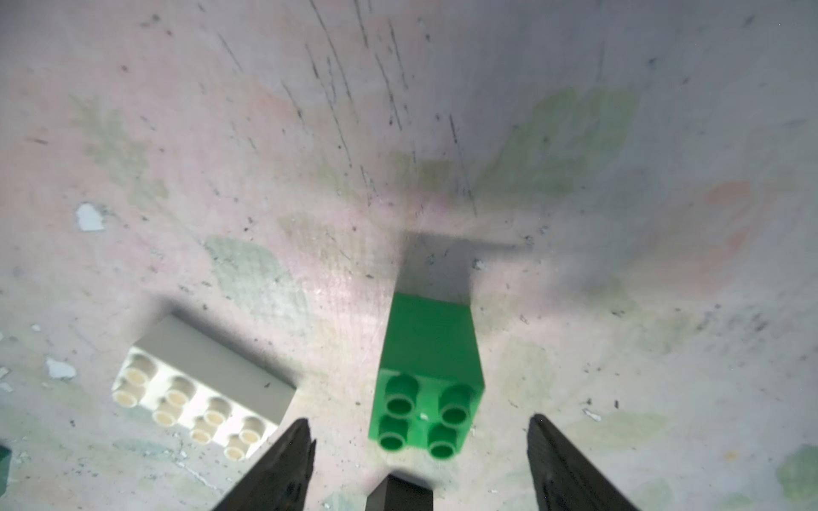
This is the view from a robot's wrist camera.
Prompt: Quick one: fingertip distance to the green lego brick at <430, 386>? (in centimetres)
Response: 2.1 cm

